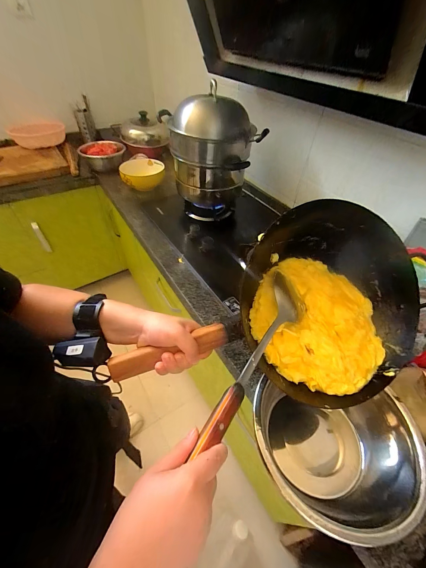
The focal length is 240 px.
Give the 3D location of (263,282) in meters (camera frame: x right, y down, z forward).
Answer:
(0.087, -0.003, 0.412)

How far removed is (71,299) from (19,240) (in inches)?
52.12

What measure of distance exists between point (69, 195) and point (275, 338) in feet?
4.582

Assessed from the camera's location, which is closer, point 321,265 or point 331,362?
point 331,362

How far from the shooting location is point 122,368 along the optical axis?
1.026 ft

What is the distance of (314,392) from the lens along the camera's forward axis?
0.390 meters

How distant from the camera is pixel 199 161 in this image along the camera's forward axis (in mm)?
800

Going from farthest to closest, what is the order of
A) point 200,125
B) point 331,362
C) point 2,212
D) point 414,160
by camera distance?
point 2,212, point 200,125, point 414,160, point 331,362

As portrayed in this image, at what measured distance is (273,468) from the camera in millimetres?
361

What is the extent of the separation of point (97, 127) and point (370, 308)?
1736 mm

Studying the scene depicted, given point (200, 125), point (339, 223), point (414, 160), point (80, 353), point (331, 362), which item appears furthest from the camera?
point (200, 125)

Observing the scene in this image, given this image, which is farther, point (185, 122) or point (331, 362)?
point (185, 122)

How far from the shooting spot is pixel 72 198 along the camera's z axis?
1326 millimetres

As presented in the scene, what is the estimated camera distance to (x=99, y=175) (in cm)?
119.6

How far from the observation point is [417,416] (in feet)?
1.406

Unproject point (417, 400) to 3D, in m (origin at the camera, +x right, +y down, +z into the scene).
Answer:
(0.369, 0.209, 0.433)

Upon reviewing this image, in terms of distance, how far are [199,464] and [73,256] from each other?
1.564 meters

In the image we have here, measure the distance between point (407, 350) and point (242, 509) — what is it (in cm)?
101.7

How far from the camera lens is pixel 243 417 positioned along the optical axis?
0.674 meters

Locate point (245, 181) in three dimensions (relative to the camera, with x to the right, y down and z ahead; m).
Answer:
(0.149, -0.469, 1.096)

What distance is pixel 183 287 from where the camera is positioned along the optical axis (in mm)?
744

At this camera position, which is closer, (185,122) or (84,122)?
(185,122)

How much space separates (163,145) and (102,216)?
1.748 feet
